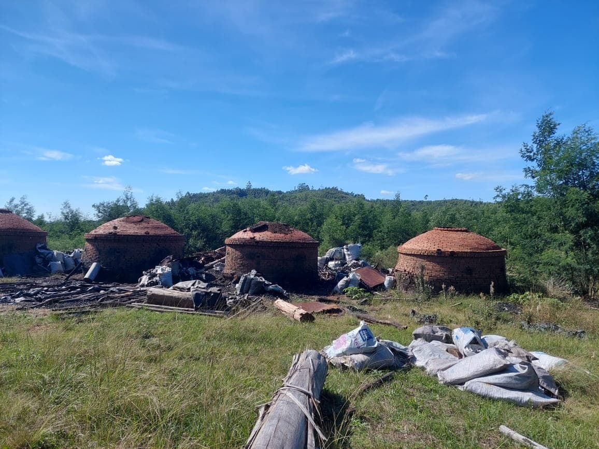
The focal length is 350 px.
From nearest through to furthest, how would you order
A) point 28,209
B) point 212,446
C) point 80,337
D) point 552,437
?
point 212,446 < point 552,437 < point 80,337 < point 28,209

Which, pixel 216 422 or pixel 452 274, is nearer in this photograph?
pixel 216 422

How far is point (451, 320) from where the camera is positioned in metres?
7.61

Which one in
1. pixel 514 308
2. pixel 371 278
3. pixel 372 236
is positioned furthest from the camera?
pixel 372 236

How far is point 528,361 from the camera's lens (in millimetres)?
4395

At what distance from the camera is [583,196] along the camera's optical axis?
9.59m

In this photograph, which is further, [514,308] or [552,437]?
[514,308]

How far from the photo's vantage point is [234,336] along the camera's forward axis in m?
5.71

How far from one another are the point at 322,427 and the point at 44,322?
5.84 m

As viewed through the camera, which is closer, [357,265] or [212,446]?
[212,446]

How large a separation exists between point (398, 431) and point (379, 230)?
70.0 ft

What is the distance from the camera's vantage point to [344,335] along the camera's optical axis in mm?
4844

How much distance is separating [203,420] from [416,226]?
22.3 m

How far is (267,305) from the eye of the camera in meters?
8.96

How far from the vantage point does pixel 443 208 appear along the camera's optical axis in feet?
91.4

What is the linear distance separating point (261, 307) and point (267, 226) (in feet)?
14.0

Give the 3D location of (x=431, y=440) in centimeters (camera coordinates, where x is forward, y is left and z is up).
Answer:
(302, -113, -185)

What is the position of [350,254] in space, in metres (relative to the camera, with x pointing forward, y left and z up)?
(16.77, -2.43, -1.43)

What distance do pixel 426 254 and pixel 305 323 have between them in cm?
518

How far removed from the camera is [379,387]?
13.4 ft

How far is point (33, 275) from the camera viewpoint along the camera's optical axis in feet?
47.0

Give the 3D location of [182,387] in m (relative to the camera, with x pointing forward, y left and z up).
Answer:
(3.26, 1.08, -1.51)

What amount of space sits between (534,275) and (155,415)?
454 inches
